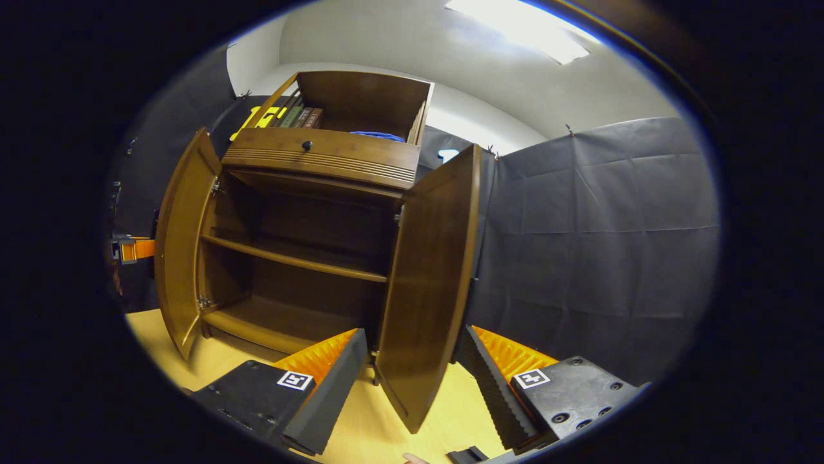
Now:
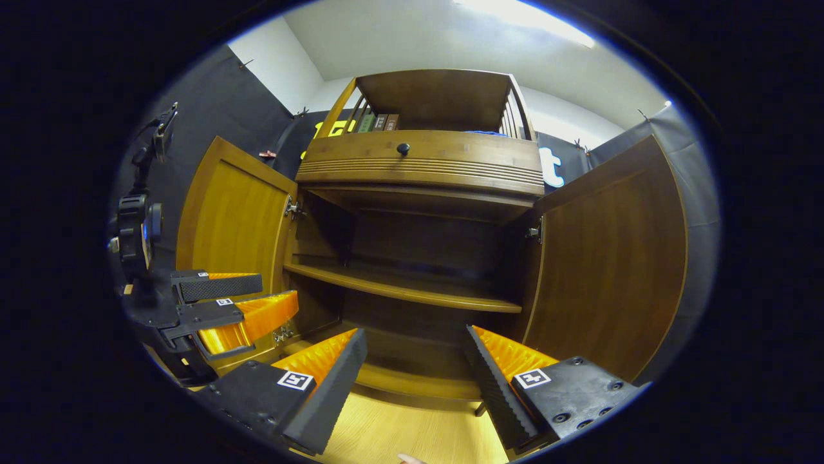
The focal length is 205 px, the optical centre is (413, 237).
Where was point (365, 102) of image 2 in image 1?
[300, 93]
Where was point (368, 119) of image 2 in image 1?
[295, 111]
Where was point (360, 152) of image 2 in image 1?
[274, 144]
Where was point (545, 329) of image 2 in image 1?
[400, 296]
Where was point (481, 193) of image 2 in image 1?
[360, 184]
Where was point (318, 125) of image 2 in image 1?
[254, 109]
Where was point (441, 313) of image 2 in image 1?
[333, 289]
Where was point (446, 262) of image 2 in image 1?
[337, 243]
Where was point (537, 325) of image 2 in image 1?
[394, 292]
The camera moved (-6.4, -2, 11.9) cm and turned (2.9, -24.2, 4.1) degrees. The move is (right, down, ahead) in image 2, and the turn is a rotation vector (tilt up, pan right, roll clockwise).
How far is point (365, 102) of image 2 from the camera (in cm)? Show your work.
In image 1: (300, 93)
Lens distortion: too large to triangulate
Depth by eye ≈ 65.5 cm
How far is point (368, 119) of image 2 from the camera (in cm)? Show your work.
In image 1: (295, 111)
Lens distortion: too large to triangulate
Depth by eye ≈ 67.0 cm
